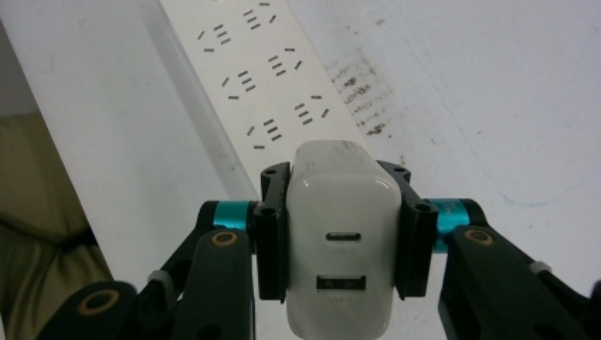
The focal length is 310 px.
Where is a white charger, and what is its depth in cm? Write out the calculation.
Pixel: (343, 197)
Edge pixels: (289, 239), (396, 239)
Size in the image = 396 - 289 = 107 px
Physical size ~ 2.8 cm
Depth = focal length * physical size / size in the image = 310 * 2.8 / 107 = 8.1 cm
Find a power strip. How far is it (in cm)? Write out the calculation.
Pixel: (277, 101)
Edge pixels: (212, 102), (313, 50)
Size in the image = sqrt((313 - 212)**2 + (102 - 50)**2) = 114 px
Physical size ~ 8.4 cm
Depth = focal length * physical size / size in the image = 310 * 8.4 / 114 = 22.8 cm
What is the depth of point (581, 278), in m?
0.236
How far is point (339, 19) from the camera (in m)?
0.263
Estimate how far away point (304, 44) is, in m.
0.230
